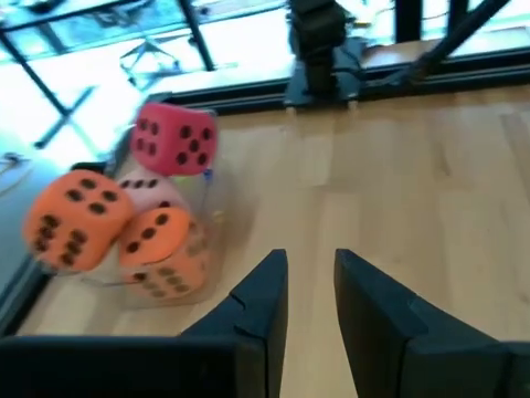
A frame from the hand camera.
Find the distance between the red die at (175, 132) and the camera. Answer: Approx. 17.1 inches.
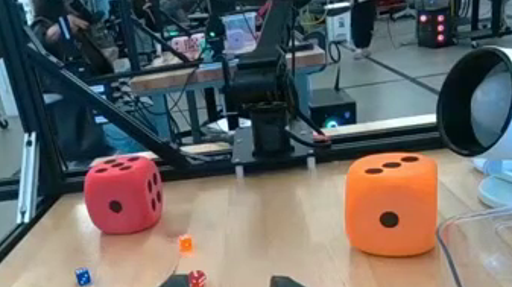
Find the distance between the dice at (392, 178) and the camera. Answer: Approx. 17.6 inches.
